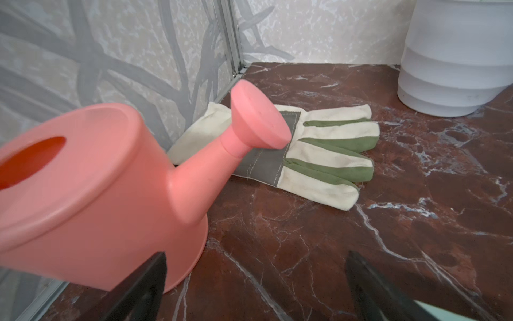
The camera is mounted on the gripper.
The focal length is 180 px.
the pink watering can at pixel (x=96, y=194) side relative to gripper (left/right) ... left
up-down alignment to the pink watering can at pixel (x=96, y=194), tool frame ... 3.9 cm up
